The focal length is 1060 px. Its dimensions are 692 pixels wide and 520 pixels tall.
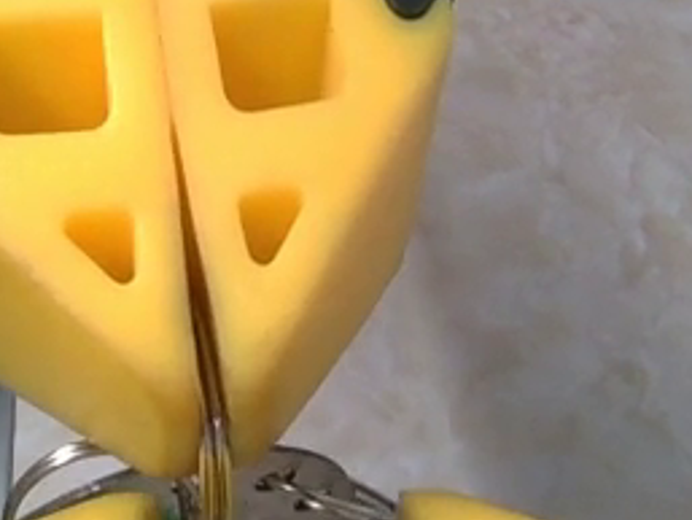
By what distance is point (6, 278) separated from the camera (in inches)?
3.12

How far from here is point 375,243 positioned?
0.297 feet

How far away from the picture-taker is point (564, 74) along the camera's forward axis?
0.615 meters

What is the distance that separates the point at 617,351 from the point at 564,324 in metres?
0.026

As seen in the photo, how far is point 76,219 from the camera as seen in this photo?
0.256 feet

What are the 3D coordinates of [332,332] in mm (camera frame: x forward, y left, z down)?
(90, 1, 6)

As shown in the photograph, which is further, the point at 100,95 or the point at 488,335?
the point at 488,335

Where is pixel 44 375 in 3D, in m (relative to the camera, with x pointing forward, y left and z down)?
(0.087, 0.025, 0.009)

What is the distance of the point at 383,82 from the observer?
0.280 ft

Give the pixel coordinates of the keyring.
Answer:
[214, 435]

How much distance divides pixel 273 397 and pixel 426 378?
38.4cm

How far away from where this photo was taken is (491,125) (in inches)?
22.75

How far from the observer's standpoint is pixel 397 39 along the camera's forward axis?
0.087 meters

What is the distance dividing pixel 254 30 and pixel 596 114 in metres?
0.529

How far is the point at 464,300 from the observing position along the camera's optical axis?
494mm

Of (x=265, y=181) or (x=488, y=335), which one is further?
(x=488, y=335)
